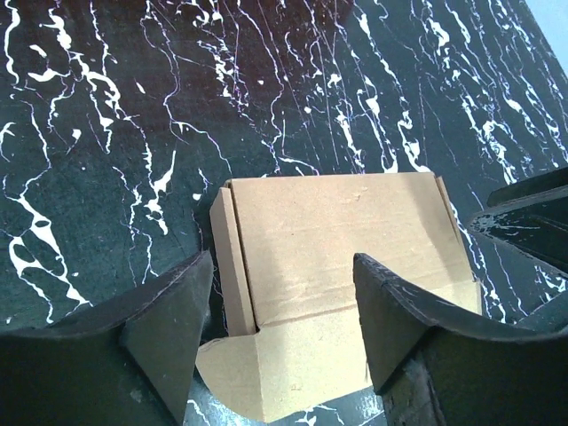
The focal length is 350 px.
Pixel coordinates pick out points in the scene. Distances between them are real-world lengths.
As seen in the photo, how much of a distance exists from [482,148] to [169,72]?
0.35 metres

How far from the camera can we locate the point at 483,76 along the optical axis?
453 mm

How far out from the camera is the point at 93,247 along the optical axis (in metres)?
0.22

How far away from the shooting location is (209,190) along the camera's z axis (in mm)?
259

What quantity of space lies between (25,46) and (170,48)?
9.9 cm

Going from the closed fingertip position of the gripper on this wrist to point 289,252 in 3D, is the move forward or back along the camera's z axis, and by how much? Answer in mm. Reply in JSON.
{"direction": "forward", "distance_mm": 61}

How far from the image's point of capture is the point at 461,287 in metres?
0.25

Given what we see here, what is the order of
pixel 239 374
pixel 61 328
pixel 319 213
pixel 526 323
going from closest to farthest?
pixel 61 328
pixel 239 374
pixel 319 213
pixel 526 323

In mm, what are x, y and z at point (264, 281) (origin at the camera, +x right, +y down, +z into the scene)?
(-12, 37, 198)

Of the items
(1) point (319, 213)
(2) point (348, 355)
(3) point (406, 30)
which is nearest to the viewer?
(2) point (348, 355)

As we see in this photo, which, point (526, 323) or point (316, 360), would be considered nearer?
point (316, 360)

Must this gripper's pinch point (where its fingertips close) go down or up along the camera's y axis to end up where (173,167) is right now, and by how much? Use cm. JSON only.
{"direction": "up", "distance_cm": 5.5}

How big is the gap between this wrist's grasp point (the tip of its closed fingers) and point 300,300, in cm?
6.1

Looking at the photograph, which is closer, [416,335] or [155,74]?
[416,335]

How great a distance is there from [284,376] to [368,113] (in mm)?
264

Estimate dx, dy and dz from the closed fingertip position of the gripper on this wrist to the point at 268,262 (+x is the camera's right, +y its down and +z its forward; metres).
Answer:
(-0.008, 0.008, 0.053)

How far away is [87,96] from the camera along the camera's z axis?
24.4 centimetres

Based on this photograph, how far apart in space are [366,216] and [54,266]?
201mm

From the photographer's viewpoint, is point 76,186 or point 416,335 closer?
point 416,335

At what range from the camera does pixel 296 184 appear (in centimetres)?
22.9

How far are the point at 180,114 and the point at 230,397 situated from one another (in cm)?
20.2

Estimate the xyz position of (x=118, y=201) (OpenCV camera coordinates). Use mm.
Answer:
(-112, -10, 232)

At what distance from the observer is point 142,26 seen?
27.8 cm

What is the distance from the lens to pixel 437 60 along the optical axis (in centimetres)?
42.3

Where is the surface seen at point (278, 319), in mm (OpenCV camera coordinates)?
(-4, 57, 193)

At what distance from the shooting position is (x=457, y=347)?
0.06 meters

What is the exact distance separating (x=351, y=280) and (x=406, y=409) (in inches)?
5.34
